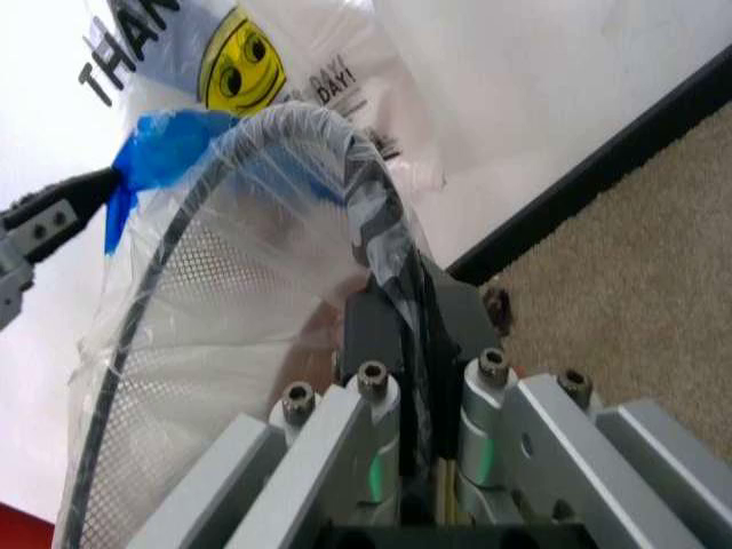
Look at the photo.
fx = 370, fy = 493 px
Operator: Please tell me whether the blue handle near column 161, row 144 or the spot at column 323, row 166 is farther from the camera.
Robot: The blue handle near column 161, row 144 is farther.
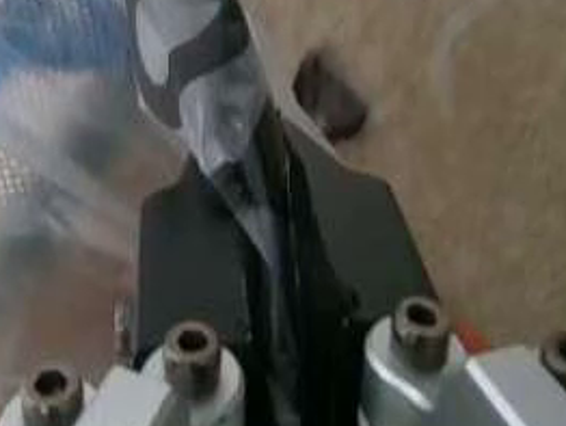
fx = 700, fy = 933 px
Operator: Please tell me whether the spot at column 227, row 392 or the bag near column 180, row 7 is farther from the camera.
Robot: The bag near column 180, row 7 is farther.
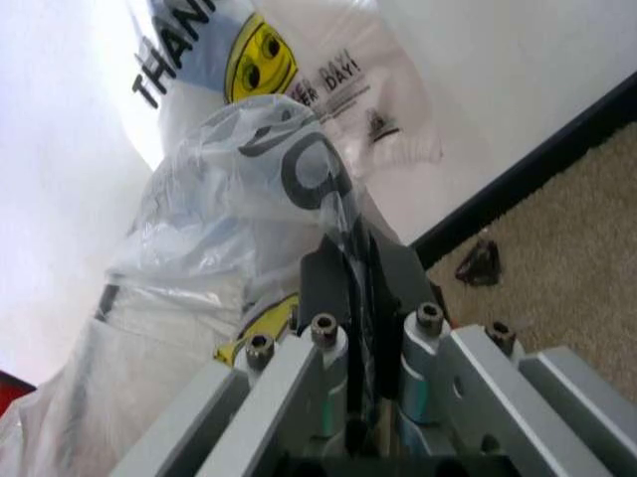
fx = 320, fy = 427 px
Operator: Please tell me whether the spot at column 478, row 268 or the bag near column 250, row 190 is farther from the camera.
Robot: The spot at column 478, row 268 is farther.
